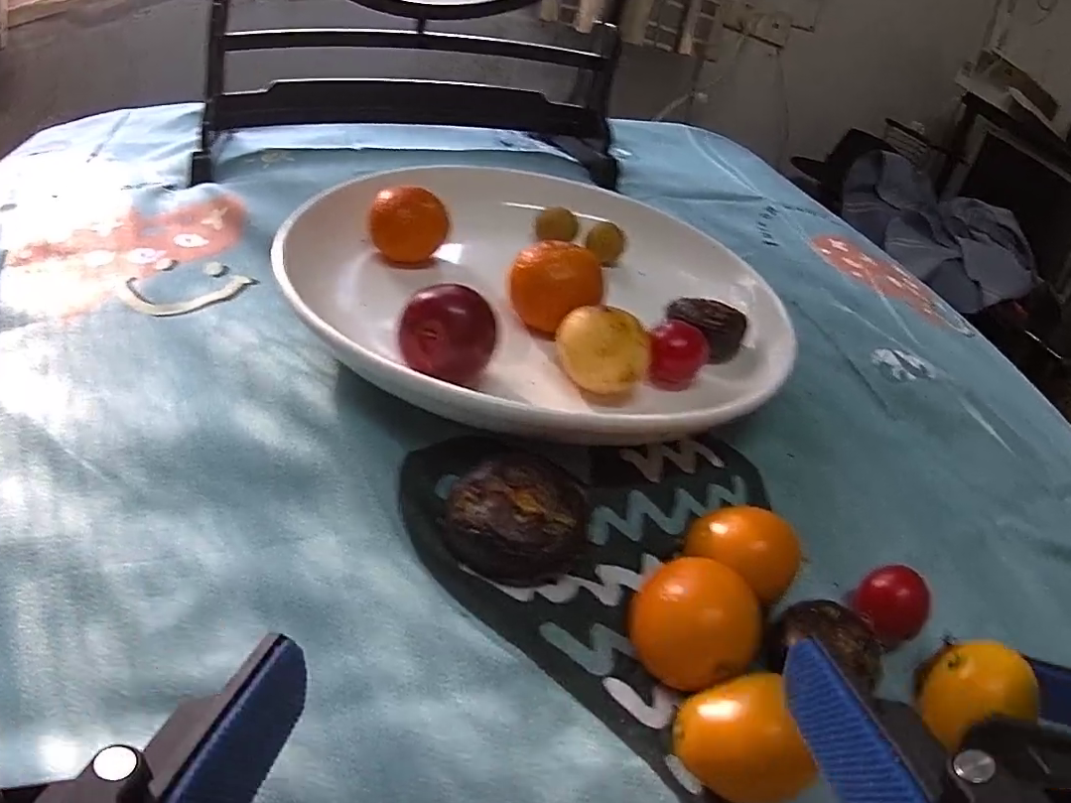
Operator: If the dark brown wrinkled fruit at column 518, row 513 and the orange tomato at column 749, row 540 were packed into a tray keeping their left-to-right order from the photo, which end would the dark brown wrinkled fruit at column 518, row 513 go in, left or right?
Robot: Left
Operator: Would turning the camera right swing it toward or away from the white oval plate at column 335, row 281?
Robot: Away from
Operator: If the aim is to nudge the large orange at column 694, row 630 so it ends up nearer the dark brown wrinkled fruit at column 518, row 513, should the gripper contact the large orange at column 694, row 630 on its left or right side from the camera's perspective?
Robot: Right
